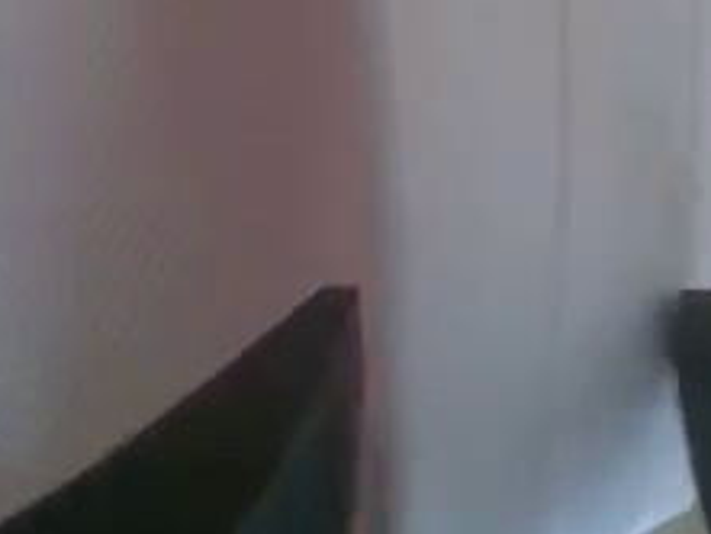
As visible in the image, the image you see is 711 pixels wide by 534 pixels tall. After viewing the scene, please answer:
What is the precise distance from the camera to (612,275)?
0.324 feet

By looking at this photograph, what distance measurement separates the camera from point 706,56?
103 millimetres

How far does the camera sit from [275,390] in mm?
79

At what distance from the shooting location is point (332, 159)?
0.428 feet

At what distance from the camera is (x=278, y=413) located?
76 millimetres

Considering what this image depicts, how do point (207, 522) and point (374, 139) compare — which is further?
point (374, 139)

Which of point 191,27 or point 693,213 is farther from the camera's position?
point 191,27

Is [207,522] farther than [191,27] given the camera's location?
No

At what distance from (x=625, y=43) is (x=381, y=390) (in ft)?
0.131

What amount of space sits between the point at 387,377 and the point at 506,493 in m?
0.018

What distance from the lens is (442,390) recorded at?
91 millimetres

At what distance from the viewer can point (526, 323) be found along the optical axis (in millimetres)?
94

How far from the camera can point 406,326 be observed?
88 millimetres

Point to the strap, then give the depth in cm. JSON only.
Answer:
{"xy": [513, 230], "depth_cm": 9.2}

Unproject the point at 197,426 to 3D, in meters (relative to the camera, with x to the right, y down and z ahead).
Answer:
(-0.011, 0.011, 0.074)

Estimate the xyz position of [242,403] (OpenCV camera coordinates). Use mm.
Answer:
(-8, 10, 77)

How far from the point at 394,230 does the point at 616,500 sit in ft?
0.136
